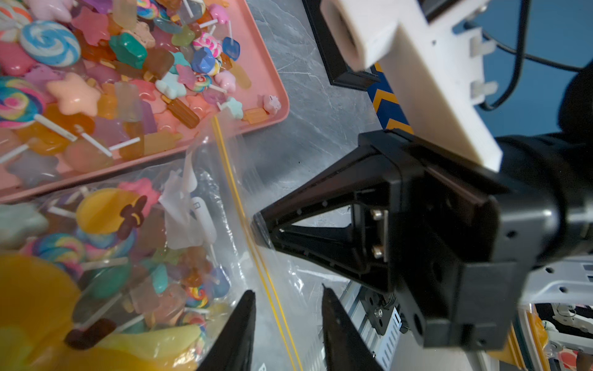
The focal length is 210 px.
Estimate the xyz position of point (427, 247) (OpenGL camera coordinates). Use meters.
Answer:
(0.059, -0.026, -0.090)

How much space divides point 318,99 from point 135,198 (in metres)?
0.310

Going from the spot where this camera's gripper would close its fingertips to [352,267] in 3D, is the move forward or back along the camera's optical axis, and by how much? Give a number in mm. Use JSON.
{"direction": "forward", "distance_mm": 19}

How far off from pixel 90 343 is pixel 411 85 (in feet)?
0.603

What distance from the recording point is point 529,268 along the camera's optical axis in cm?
6.7

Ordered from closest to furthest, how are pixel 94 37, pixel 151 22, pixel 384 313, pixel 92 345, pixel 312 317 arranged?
pixel 92 345, pixel 94 37, pixel 151 22, pixel 312 317, pixel 384 313

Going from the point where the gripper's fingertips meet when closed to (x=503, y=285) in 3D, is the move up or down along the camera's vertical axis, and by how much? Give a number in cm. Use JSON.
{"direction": "up", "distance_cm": 1.8}

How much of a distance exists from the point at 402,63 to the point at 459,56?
0.80 inches

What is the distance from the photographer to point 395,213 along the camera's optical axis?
9.2 centimetres

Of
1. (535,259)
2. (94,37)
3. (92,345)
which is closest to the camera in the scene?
(535,259)

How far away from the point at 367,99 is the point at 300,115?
264 millimetres

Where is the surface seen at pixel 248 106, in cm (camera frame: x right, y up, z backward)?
(-4.9, 8.4, -24.5)

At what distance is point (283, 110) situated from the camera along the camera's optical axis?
0.905ft

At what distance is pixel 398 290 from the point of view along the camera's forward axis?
10.7 centimetres

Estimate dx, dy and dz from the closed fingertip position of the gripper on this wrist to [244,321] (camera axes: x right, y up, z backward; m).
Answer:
(-0.016, 0.004, 0.022)

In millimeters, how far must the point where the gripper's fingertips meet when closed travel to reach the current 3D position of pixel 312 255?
32

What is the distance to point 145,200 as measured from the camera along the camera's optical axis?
12.2 centimetres

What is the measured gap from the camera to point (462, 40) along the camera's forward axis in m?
0.080

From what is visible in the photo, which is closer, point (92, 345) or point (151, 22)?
point (92, 345)

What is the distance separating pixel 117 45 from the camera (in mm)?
150

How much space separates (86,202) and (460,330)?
18.0 cm

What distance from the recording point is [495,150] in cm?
7.8

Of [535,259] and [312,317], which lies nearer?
[535,259]

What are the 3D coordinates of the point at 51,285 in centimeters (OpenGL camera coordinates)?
(-10.3, -4.2, -8.9)

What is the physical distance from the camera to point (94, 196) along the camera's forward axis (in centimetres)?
10.9

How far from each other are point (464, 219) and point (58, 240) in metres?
0.174

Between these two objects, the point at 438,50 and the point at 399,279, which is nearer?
the point at 438,50
